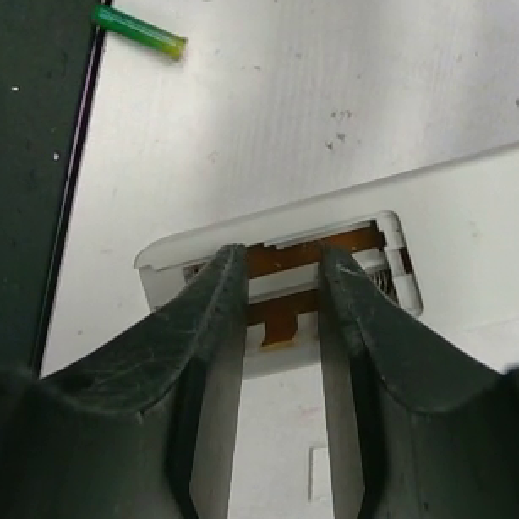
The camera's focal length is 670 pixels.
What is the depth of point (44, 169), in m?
0.297
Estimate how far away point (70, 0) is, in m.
0.301
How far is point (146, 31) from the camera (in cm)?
30.3
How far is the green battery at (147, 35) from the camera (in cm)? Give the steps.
Physical span ≈ 4.3 cm
Edges: (93, 12), (183, 50)
Apparent span = √((183 - 93)² + (50 - 12)²) = 98 px
Distance from the camera = focal length · physical span / apparent span = 670 · 4.3 / 98 = 29.4 cm
